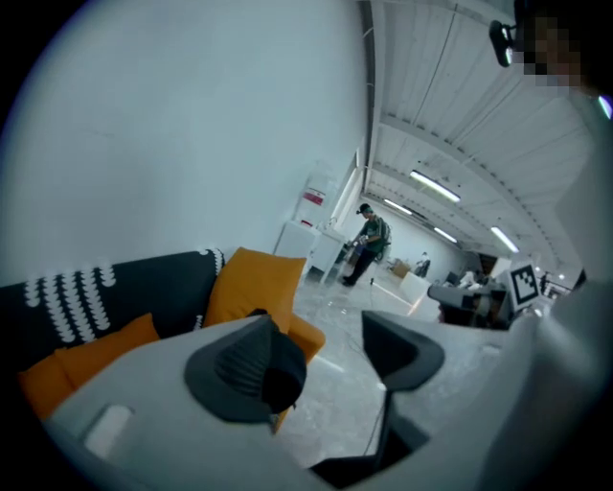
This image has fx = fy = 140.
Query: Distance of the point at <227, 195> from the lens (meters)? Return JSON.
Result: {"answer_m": 0.56}
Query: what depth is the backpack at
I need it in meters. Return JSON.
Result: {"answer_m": 0.17}
